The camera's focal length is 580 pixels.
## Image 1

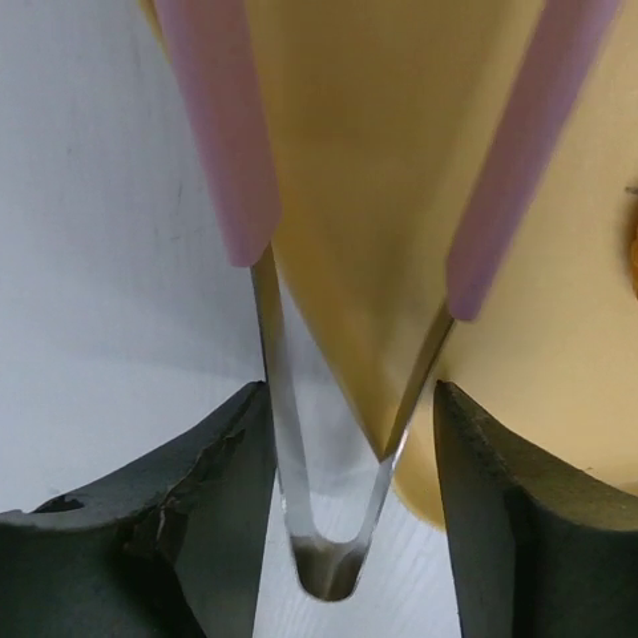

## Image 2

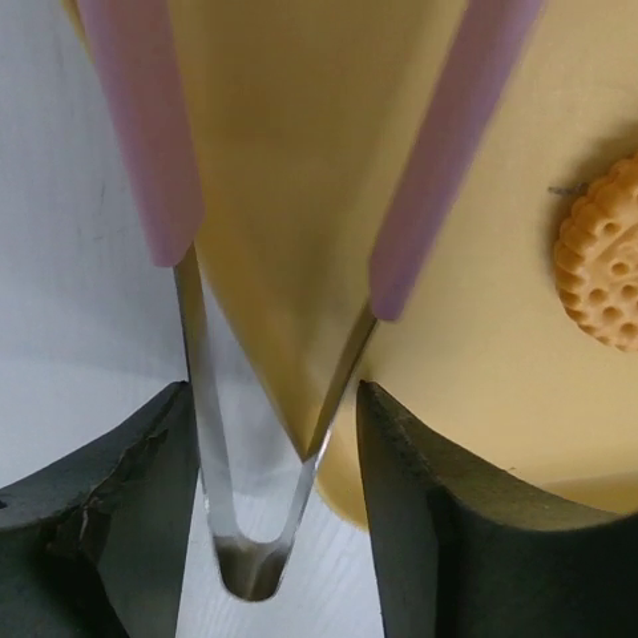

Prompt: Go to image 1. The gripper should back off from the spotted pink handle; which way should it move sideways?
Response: left

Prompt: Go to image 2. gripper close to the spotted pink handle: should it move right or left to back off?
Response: left

